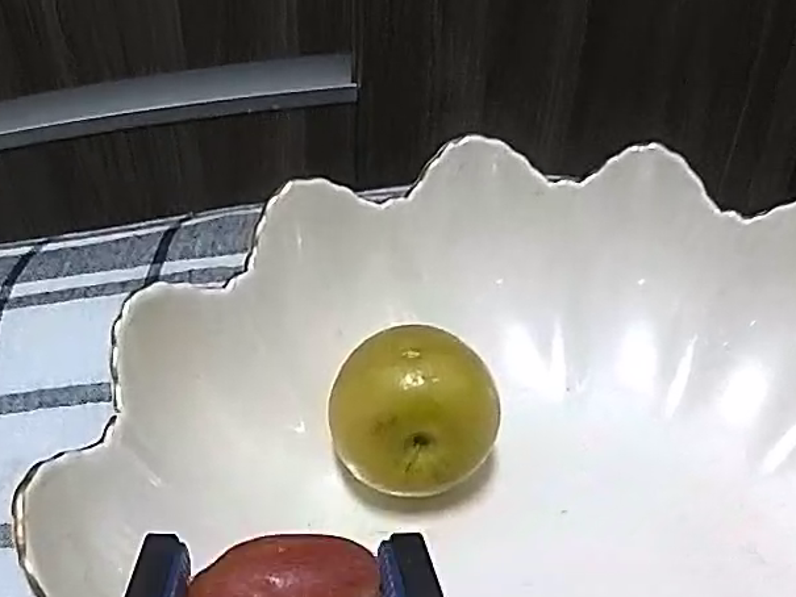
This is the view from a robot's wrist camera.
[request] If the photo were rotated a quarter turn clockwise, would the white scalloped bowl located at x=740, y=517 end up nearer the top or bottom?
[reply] bottom
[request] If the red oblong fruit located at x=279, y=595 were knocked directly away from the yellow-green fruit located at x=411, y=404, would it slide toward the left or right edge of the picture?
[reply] left
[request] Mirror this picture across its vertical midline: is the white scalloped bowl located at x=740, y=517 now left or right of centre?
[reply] left
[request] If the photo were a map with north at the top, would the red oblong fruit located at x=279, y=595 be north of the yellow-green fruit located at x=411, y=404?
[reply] no
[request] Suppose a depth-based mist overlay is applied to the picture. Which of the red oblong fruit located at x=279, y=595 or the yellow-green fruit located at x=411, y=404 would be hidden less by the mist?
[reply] the red oblong fruit
